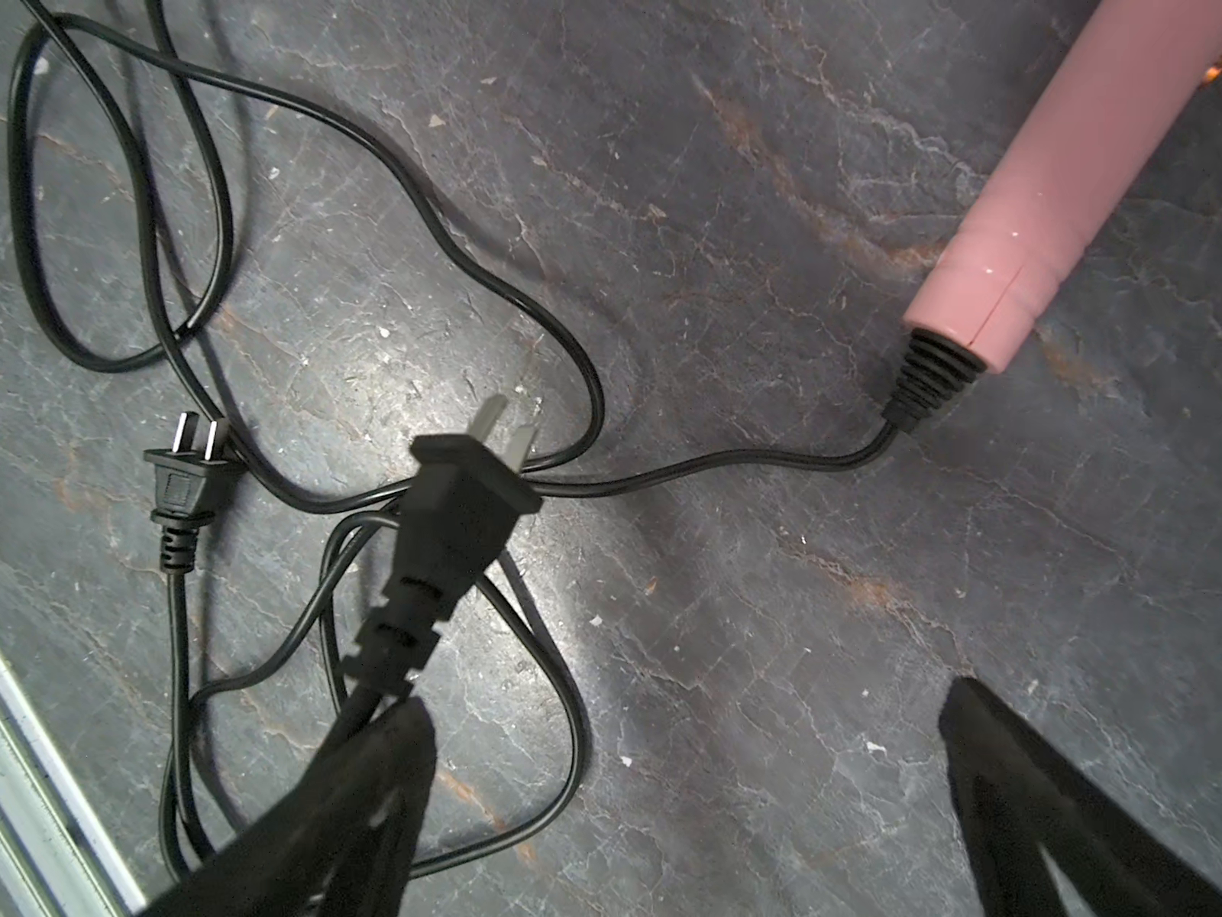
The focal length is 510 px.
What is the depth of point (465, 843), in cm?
20.9
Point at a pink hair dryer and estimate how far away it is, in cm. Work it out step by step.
Pixel: (1144, 55)
Opposite edges: (1002, 159), (1098, 229)
Apparent span = √((1098 − 1002)² + (229 − 159)²) = 119 px
True span ≈ 3.3 cm
Depth = focal length × true span / apparent span = 510 × 3.3 / 119 = 14.1 cm
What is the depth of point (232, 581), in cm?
21.1
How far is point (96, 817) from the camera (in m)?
0.224
